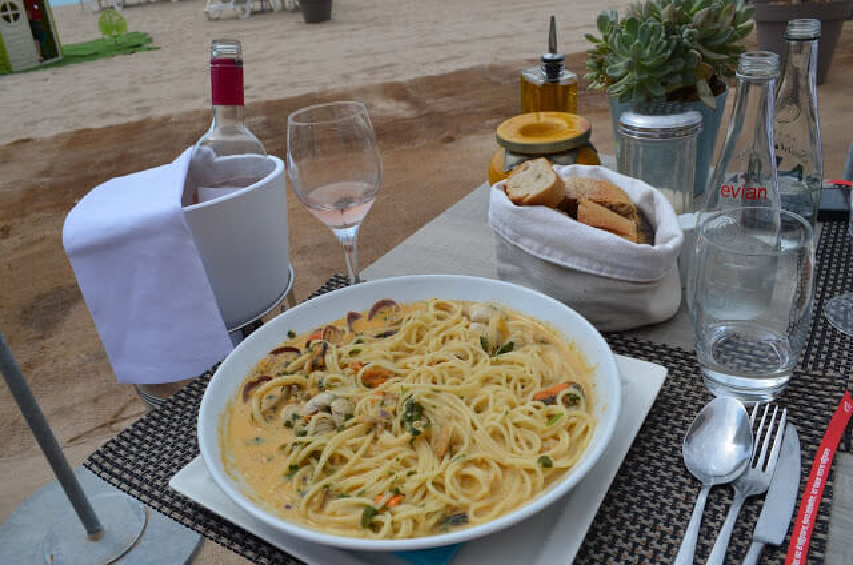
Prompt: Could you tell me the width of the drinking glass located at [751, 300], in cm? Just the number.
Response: 8.6

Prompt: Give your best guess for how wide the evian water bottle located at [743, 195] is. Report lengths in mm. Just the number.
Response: 58

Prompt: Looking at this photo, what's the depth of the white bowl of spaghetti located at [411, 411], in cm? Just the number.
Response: 61.6

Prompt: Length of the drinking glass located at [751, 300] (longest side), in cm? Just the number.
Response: 13.6

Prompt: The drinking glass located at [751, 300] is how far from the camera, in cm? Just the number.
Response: 68.4

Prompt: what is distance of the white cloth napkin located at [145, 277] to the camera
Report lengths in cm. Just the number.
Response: 74.1

